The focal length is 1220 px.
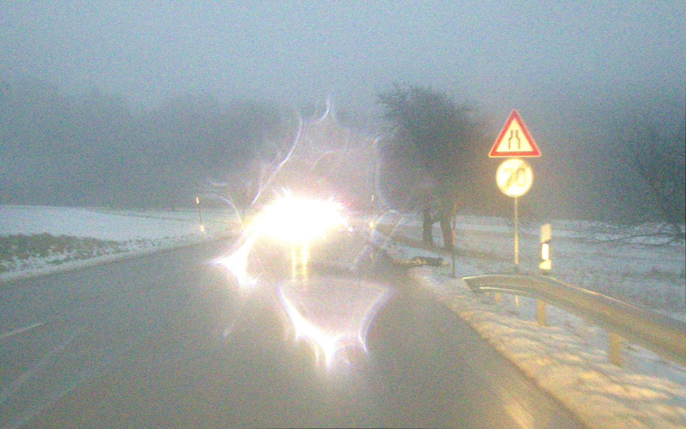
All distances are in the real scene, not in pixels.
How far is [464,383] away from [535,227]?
492cm

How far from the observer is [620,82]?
60.1 ft

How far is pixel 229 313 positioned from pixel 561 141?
5.87 m

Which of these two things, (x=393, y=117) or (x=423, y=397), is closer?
(x=423, y=397)

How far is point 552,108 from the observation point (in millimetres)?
18513

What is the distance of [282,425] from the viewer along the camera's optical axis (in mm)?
8141

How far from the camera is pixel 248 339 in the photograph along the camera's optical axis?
1346 cm

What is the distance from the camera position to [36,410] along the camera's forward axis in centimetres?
883

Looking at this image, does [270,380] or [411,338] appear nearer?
[270,380]

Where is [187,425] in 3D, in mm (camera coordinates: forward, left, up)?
(8252, 1030, -1439)

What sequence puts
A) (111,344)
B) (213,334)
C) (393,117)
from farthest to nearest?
(393,117), (213,334), (111,344)

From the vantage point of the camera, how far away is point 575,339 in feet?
43.4

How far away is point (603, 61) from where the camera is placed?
1835 centimetres

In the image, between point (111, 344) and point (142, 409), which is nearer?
point (142, 409)

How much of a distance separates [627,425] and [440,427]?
1.26 m

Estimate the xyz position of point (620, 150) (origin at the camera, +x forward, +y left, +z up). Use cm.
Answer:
(1839, -420, 89)

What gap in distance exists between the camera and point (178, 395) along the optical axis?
9.40m

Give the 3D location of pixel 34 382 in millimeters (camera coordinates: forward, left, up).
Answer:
(9985, 2496, -1394)

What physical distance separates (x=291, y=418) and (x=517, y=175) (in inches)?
431

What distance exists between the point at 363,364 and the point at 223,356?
1366mm

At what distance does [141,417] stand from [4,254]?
30945mm

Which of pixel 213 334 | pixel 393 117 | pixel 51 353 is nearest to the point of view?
pixel 51 353

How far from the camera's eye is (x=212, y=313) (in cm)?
1621
